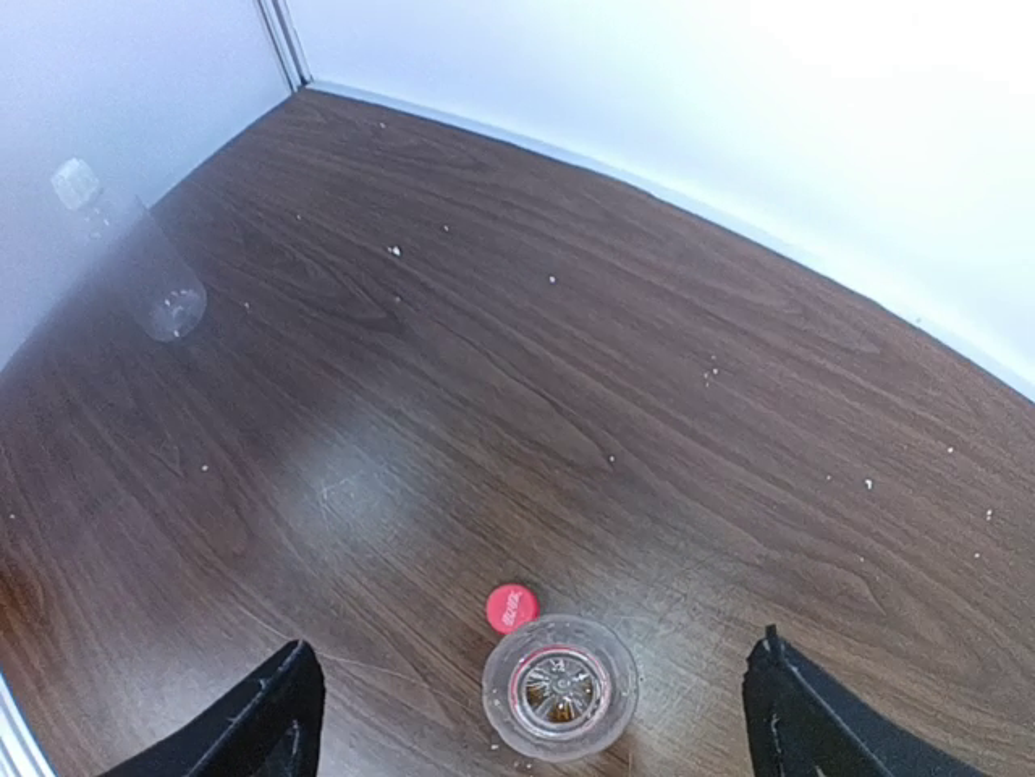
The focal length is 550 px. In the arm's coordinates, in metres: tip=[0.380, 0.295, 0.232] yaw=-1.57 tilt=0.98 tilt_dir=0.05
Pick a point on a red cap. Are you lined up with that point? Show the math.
Red cap: pixel (511, 606)
Spot straight below the gripper: (555, 686)
Offset right in the image ~ -0.028 m
Offset up in the image ~ 0.048 m
Image right, in the arm's axes = (cos(yaw), sin(yaw)) = (cos(-1.57), sin(-1.57)) = (0.001, -1.000)
Image up, in the arm's axes = (-sin(yaw), cos(yaw)) = (1.000, 0.001)
Move = offset right * image right + offset up * image up = -0.028 * (0.001, -1.000) + 0.048 * (1.000, 0.001) = (0.048, 0.028) m
New position = tip + move = (0.380, 0.295) + (0.048, 0.028) = (0.428, 0.323) m
Distance to move = sqrt(0.048**2 + 0.028**2) = 0.056 m
Lined up (within 0.02 m)? 0.056 >= 0.02, so no
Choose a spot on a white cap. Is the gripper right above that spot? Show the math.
White cap: pixel (76, 186)
Spot straight below the gripper: (555, 686)
Offset right in the image ~ -0.328 m
Offset up in the image ~ 0.271 m
Image right, in the arm's axes = (cos(yaw), sin(yaw)) = (cos(-1.57), sin(-1.57)) = (0.001, -1.000)
Image up, in the arm's axes = (-sin(yaw), cos(yaw)) = (1.000, 0.001)
Move = offset right * image right + offset up * image up = -0.328 * (0.001, -1.000) + 0.271 * (1.000, 0.001) = (0.271, 0.328) m
New position = tip + move = (0.380, 0.295) + (0.271, 0.328) = (0.651, 0.623) m
Distance to move = sqrt(0.271**2 + 0.328**2) = 0.425 m
Lined up (within 0.02 m)? 0.425 >= 0.02, so no
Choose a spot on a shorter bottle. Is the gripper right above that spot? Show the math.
Shorter bottle: pixel (156, 287)
Spot straight below the gripper: (555, 686)
Offset right in the image ~ -0.318 m
Offset up in the image ~ 0.267 m
Image right, in the arm's axes = (cos(yaw), sin(yaw)) = (cos(-1.57), sin(-1.57)) = (0.001, -1.000)
Image up, in the arm's axes = (-sin(yaw), cos(yaw)) = (1.000, 0.001)
Move = offset right * image right + offset up * image up = -0.318 * (0.001, -1.000) + 0.267 * (1.000, 0.001) = (0.267, 0.318) m
New position = tip + move = (0.380, 0.295) + (0.267, 0.318) = (0.647, 0.613) m
Distance to move = sqrt(0.267**2 + 0.318**2) = 0.415 m
Lined up (within 0.02 m)? 0.415 >= 0.02, so no
